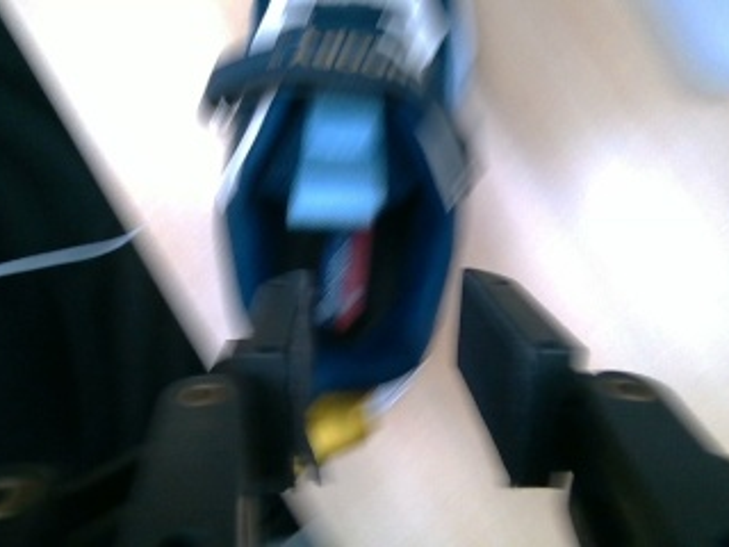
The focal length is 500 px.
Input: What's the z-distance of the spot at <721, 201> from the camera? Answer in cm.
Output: 22.4 cm.
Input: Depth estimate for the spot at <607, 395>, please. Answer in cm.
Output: 6.8 cm.
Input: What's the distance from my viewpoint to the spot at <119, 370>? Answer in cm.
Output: 23.7 cm.
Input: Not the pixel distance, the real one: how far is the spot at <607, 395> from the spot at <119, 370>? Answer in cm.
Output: 23.0 cm.
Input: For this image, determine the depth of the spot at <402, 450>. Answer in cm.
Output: 23.0 cm.
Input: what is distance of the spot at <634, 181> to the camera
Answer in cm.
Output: 22.4 cm.
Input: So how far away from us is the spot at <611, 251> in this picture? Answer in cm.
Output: 22.5 cm.
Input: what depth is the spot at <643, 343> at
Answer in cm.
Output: 22.7 cm.
